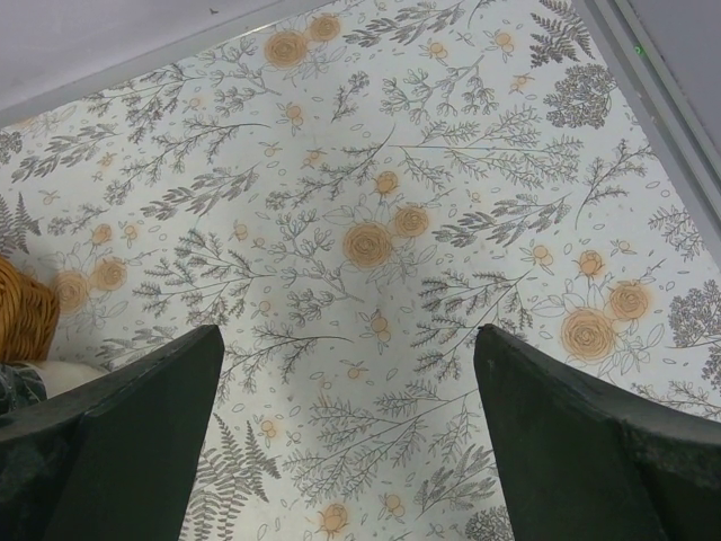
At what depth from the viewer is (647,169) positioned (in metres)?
0.40

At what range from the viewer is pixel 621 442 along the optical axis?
0.229ft

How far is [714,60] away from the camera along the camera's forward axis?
1.341ft

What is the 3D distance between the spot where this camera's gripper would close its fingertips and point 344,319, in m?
0.24

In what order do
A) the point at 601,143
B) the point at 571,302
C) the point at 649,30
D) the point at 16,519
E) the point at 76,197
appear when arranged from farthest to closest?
the point at 649,30, the point at 76,197, the point at 601,143, the point at 571,302, the point at 16,519

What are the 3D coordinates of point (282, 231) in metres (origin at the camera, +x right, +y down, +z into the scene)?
(-0.066, -0.032, 0.408)

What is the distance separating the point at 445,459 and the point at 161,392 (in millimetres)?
299

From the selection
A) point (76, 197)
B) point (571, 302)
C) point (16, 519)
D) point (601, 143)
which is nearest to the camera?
point (16, 519)

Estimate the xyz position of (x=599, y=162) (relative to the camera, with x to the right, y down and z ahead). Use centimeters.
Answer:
(19.4, -8.7, 39.9)

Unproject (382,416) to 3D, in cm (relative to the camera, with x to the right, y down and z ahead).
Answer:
(1.6, 11.1, 36.9)

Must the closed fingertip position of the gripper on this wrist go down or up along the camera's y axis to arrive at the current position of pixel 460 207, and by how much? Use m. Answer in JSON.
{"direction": "up", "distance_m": 0.071}

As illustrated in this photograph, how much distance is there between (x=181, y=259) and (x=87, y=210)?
0.343 ft

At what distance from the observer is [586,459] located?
80mm

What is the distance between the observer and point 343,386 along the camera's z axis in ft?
1.23

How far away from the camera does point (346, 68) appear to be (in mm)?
438

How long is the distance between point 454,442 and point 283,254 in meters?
0.20

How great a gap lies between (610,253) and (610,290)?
30 mm

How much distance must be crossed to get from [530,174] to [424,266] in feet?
0.38

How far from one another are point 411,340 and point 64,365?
0.26 metres

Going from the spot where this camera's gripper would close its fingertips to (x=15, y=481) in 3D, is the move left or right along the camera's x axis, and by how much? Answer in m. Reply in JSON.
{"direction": "left", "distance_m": 0.038}

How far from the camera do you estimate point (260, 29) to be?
45.5cm

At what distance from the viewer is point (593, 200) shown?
39.3 centimetres

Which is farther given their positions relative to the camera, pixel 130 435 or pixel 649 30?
pixel 649 30

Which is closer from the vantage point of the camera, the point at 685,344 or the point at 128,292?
the point at 685,344

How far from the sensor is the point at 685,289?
37.2 cm

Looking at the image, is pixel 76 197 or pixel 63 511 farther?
pixel 76 197

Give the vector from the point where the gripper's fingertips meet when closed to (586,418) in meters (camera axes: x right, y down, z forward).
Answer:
(0.042, 0.004, -0.069)
